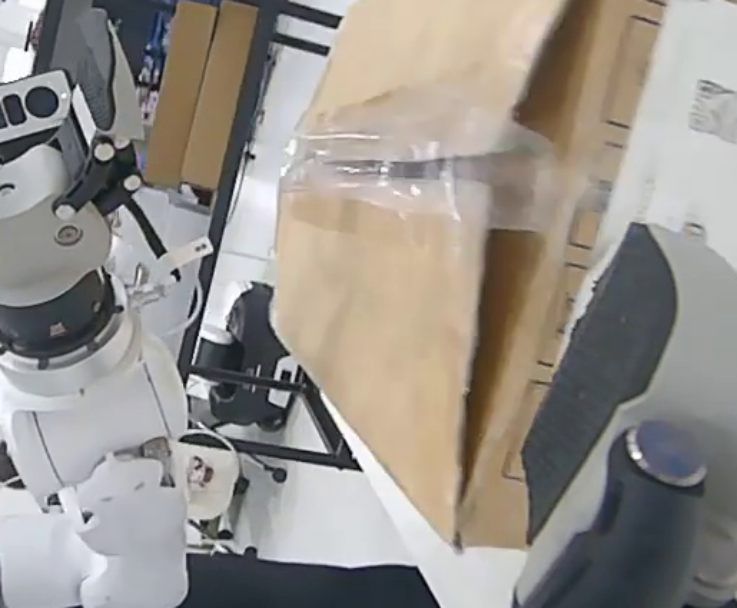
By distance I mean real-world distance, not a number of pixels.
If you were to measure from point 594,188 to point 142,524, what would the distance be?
13.61 inches

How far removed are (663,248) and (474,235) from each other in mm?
146

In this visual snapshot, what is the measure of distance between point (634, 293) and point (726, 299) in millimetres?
11

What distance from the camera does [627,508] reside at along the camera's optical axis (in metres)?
0.079

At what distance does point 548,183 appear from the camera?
0.720 feet

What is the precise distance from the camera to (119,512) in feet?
1.377

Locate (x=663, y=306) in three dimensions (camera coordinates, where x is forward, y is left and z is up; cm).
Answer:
(9.0, -3.5, -0.1)

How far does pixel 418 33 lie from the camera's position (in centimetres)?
32.2

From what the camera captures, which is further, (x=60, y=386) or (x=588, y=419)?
(x=60, y=386)

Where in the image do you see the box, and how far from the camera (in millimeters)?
(448, 15), 293 millimeters

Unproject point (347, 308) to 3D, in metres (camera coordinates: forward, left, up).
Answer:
(0.365, 0.012, -0.005)

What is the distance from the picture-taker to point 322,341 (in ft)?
1.309

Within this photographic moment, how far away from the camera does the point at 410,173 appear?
11.53 inches

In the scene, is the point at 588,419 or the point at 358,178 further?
the point at 358,178

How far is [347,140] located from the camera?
38.0 cm

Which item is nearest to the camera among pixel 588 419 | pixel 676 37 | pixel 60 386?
pixel 588 419

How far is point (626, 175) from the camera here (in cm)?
22.5

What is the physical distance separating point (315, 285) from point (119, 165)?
0.530ft
